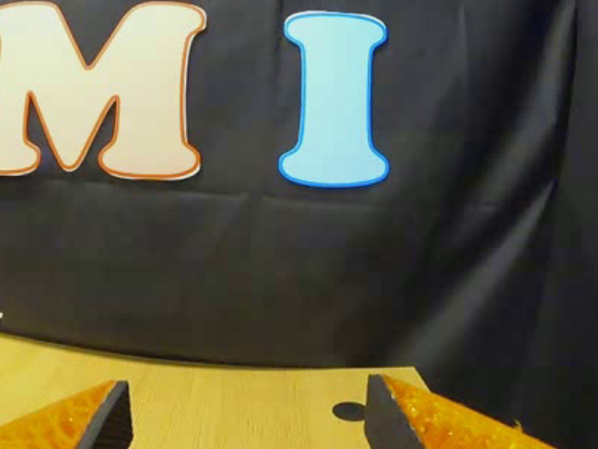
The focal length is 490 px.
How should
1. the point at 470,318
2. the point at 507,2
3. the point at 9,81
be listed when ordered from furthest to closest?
the point at 470,318 > the point at 507,2 > the point at 9,81

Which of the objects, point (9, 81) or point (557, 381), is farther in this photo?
point (557, 381)

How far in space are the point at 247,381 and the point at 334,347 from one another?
16.6cm

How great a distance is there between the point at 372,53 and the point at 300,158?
0.738 feet

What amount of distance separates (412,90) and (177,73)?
369 millimetres

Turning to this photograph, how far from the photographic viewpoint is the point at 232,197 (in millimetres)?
696

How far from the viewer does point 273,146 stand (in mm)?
696

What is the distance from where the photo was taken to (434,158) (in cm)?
73.8

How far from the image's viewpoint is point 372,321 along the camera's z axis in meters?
0.803

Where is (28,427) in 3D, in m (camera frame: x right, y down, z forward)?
(-0.072, 0.067, 0.106)

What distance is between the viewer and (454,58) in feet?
2.339

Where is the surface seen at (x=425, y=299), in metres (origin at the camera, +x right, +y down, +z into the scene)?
(0.228, 0.153, 0.820)

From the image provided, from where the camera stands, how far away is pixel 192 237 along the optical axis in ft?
2.287

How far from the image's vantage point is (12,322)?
0.685m

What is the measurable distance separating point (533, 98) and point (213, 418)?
0.795 m

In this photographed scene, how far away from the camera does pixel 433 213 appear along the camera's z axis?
76.4cm

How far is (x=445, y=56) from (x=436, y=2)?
0.111 meters

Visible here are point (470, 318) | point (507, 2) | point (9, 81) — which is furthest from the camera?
point (470, 318)

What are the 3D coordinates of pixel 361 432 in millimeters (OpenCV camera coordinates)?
(96, 345, 633)

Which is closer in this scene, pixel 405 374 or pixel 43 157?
pixel 43 157

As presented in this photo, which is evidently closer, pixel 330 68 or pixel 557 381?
pixel 330 68

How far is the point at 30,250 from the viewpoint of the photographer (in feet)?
2.158

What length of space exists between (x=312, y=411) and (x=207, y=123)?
51.8cm
